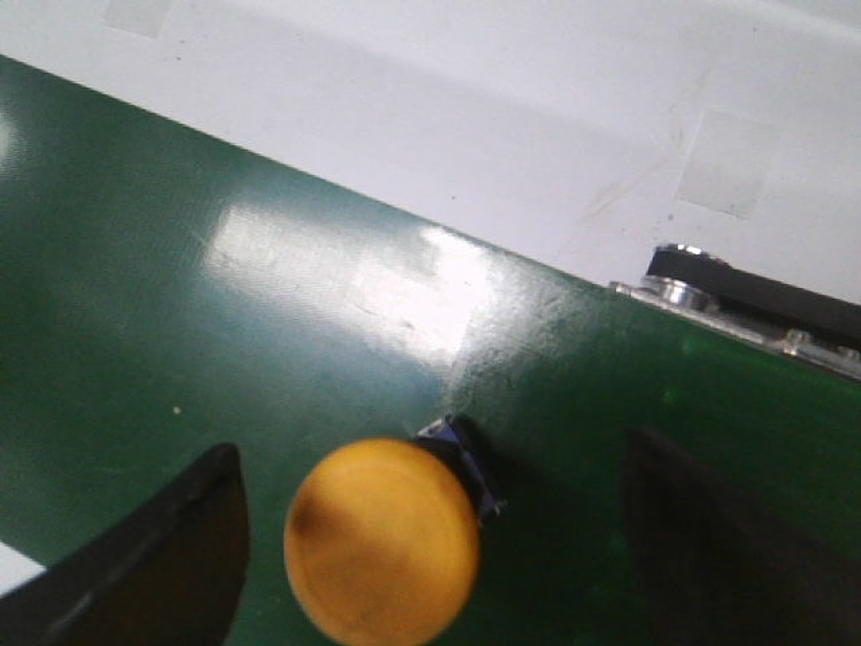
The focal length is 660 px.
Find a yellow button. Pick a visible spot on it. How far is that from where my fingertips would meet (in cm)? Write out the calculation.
Where the fingertips would meet: pixel (443, 489), depth ≈ 11.7 cm
Yellow button: pixel (381, 530), depth ≈ 11.4 cm
Ahead = object depth − fingertip depth = 11.4 − 11.7 = -0.3 cm
Right of the fingertips ≈ -1.1 cm
Down from the fingertips ≈ 0.6 cm
Total distance = √(ahead² + right² + down²) = √((-0.3)² + (-1.1)² + 0.6²) = 1.3 cm
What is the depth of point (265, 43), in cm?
30.7
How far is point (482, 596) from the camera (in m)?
0.194
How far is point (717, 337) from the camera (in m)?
0.194
